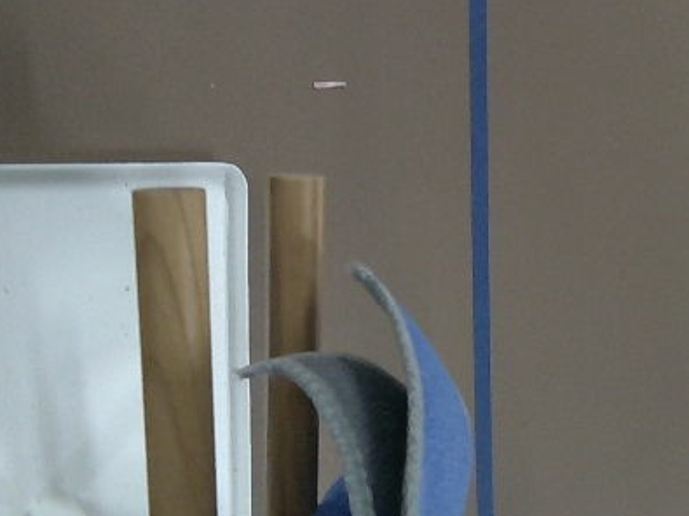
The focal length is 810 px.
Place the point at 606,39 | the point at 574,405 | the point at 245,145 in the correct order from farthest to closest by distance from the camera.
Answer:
the point at 574,405
the point at 606,39
the point at 245,145

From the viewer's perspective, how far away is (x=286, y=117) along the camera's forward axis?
31.9cm

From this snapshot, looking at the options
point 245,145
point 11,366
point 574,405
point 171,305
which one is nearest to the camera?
point 171,305

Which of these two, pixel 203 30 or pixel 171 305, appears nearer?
pixel 171 305

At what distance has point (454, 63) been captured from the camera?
357mm

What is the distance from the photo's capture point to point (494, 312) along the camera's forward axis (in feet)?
1.280

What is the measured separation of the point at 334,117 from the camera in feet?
1.084

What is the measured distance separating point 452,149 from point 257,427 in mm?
149

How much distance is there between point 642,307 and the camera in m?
0.445

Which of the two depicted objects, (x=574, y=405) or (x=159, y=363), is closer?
(x=159, y=363)

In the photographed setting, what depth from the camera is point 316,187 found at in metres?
0.209

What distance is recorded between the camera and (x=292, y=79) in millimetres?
318

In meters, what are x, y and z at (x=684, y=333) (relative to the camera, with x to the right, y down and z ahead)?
(0.194, 0.043, 0.467)

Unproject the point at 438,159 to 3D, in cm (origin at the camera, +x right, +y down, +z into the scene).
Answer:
(4.2, -4.4, 36.0)

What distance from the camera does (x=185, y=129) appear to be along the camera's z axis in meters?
0.299

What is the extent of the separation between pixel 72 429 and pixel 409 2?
21.6 centimetres

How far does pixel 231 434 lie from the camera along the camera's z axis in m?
0.325

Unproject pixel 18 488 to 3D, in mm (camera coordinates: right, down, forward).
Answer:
(-116, 82, 285)

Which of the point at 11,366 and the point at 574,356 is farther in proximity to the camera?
the point at 574,356

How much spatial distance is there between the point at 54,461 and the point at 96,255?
7.6 cm

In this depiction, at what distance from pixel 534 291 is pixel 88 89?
0.232 metres

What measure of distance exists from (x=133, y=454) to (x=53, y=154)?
0.116m

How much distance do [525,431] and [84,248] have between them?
0.241m
